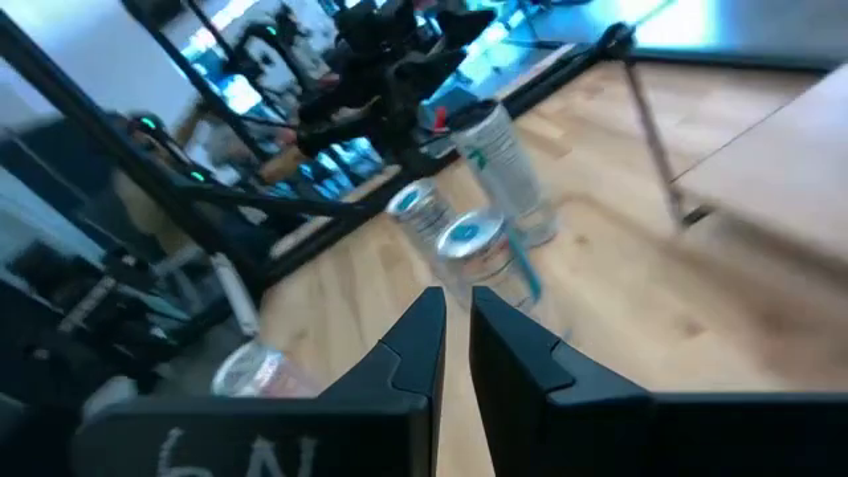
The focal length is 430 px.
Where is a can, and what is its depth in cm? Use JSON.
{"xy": [484, 138], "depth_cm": 39.8}
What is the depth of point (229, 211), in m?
0.820
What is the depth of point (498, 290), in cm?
30.0
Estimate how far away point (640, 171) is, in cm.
45.3
